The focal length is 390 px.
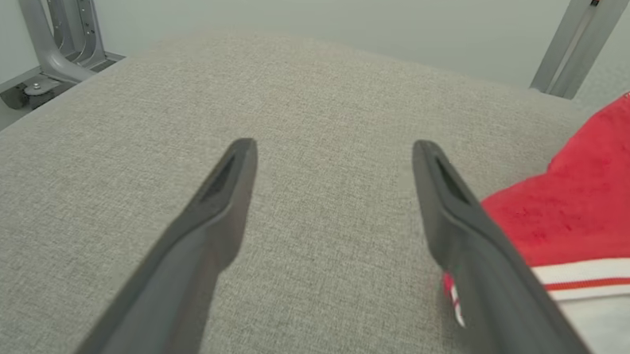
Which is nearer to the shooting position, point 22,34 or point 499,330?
point 499,330

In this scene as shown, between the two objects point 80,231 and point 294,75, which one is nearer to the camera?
point 80,231

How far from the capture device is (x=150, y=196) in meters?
0.24

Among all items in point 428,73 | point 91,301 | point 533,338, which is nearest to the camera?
point 533,338

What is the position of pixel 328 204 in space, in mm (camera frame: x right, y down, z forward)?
(8, 16, 243)

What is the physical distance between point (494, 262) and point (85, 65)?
3.489 feet

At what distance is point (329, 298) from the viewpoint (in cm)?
20.2

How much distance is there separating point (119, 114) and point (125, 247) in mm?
132

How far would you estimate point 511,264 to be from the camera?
71 millimetres

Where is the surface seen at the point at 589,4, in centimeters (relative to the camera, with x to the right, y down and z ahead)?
(44.4, -27.7, 58.0)

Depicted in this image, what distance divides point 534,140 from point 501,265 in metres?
0.29

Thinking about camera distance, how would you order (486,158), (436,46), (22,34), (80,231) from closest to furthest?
(80,231)
(486,158)
(436,46)
(22,34)

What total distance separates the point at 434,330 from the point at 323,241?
0.235 ft

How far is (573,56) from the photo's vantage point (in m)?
0.64

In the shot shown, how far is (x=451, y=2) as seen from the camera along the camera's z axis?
2.099 ft

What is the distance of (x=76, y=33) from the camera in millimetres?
882

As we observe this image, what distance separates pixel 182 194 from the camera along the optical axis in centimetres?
24.1

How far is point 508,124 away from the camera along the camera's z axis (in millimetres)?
331

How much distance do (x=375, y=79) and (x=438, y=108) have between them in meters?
0.07

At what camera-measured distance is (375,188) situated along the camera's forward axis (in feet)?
0.84

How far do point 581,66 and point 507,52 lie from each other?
0.409 feet

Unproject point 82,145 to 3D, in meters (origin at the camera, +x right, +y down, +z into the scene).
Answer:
(-0.163, -0.022, 0.271)

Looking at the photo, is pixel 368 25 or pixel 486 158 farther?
pixel 368 25
